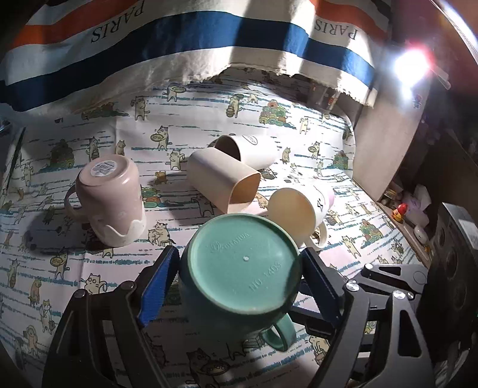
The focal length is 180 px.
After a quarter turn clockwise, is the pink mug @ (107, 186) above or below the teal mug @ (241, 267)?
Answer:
above
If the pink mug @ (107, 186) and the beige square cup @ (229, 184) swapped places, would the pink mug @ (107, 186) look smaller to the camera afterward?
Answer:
yes
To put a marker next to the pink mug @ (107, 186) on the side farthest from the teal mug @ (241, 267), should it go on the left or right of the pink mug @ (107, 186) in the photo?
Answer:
left
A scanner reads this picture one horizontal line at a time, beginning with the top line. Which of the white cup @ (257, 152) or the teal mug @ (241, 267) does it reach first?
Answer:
the white cup
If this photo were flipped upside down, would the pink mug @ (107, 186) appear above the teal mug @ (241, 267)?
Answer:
no
